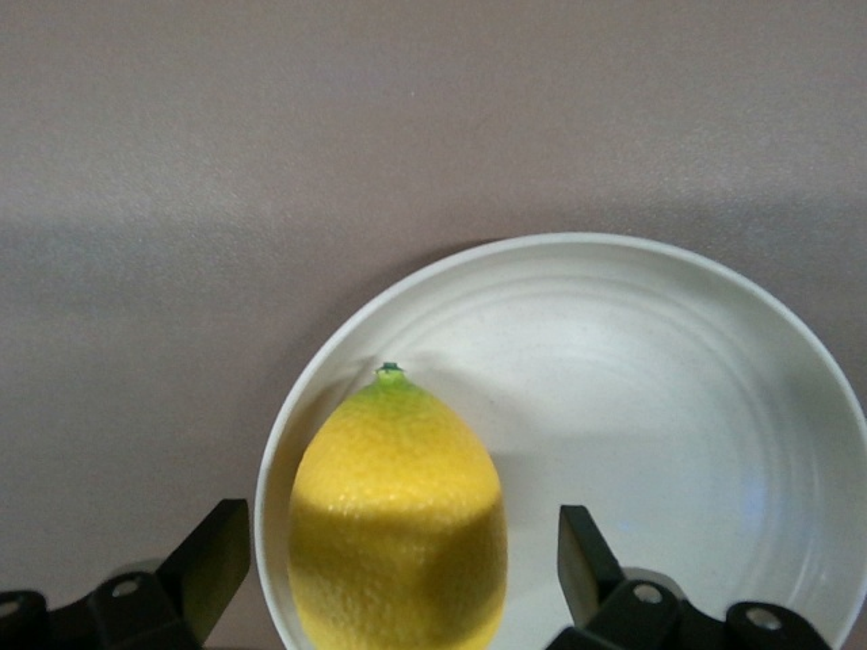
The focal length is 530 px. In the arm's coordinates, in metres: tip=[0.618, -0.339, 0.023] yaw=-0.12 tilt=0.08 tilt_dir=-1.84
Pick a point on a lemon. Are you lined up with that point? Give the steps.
Lemon: at (398, 520)
Going straight down, the gripper lands at: (404, 529)
Gap right in the picture: about 0.001 m
Gap up in the picture: about 0.021 m
Picture right, in the arm's axes = (cos(yaw), sin(yaw)) = (cos(-0.12), sin(-0.12)) = (0.993, -0.120)
Picture up, in the arm's axes = (-sin(yaw), cos(yaw)) = (0.120, 0.993)
Move = gap right * picture right + gap up * picture up = 0.001 * (0.993, -0.120) + 0.021 * (0.120, 0.993) = (0.004, 0.021) m
Goal = tip + move = (0.618, -0.339) + (0.004, 0.021) = (0.622, -0.318) m
Length of the move = sqrt(0.004^2 + 0.021^2) = 0.021 m
Lined up (within 0.02 m)? 0.021 >= 0.02, so no
